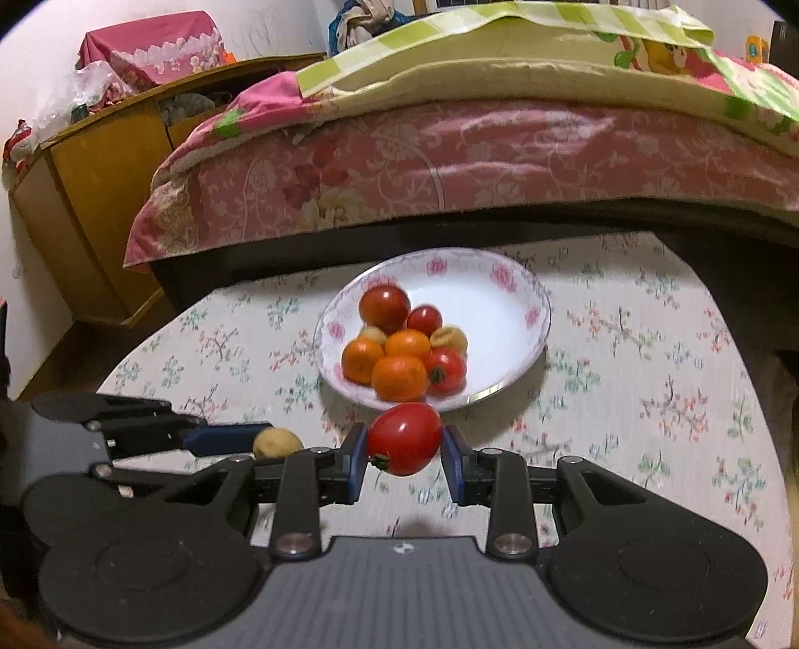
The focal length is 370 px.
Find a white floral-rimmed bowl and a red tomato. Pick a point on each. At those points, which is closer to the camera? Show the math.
White floral-rimmed bowl: at (505, 300), depth ≈ 30.2 cm
Red tomato: at (405, 438), depth ≈ 13.2 cm
Compare the depths: 13.2 < 30.2
Answer: red tomato
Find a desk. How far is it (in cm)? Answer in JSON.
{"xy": [649, 360], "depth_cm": 23.7}
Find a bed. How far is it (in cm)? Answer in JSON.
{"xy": [475, 165], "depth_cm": 30.6}
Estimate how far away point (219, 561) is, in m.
0.05
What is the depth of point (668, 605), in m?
0.03
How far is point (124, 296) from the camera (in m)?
0.73
